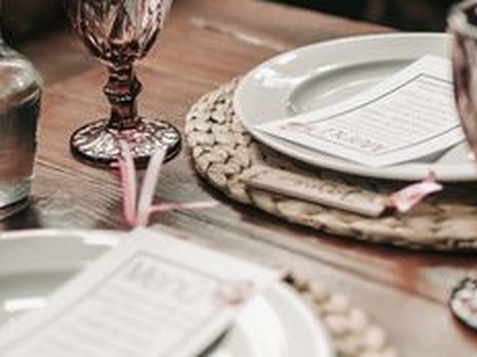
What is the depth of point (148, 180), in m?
1.005
